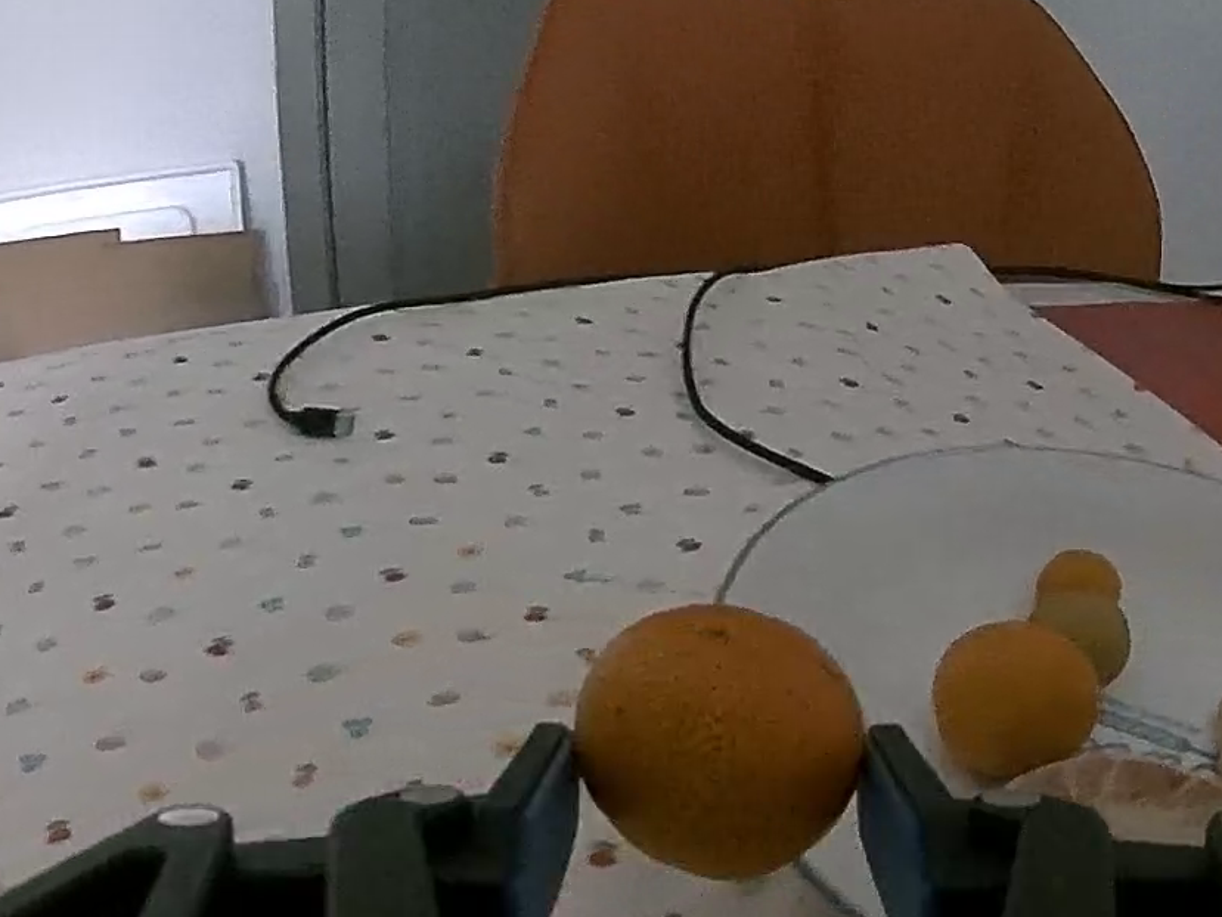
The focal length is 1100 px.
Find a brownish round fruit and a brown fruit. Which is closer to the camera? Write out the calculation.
Brownish round fruit: at (716, 725), depth: about 13.8 cm
Brown fruit: at (1085, 572), depth: about 29.0 cm
Compare the depths: 13.8 < 29.0
Closer: brownish round fruit
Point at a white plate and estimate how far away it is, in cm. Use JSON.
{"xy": [912, 551], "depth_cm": 29.3}
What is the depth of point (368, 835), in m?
0.093
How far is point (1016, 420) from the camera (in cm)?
42.3
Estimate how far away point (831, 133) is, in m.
0.734
